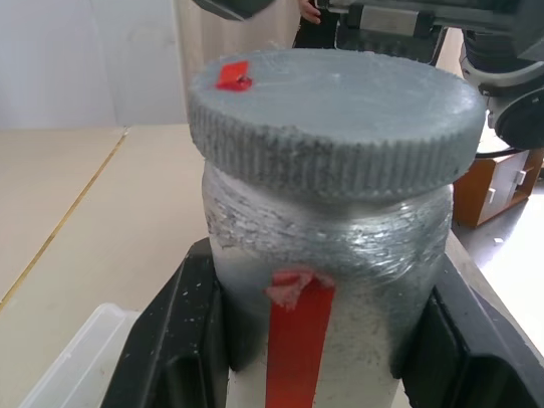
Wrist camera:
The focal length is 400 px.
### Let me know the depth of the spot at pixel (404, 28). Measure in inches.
4.7

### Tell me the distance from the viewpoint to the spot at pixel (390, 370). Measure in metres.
0.074

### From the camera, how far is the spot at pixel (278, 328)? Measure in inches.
2.5

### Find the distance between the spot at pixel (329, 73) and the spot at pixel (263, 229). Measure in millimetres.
31

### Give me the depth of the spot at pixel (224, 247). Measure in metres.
0.065

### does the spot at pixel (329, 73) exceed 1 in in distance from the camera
Yes

